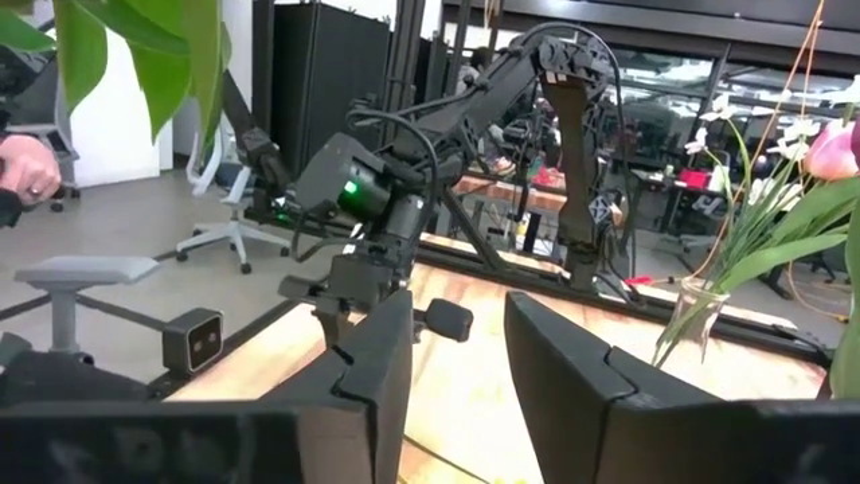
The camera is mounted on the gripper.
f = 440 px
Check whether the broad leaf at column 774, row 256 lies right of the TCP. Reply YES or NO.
YES
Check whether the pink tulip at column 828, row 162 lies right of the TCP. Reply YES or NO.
YES
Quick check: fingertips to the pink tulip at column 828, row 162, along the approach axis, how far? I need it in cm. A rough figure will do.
26cm
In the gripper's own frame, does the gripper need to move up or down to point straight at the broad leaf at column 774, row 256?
down
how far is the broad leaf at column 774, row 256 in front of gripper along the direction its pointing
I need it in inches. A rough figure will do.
11in
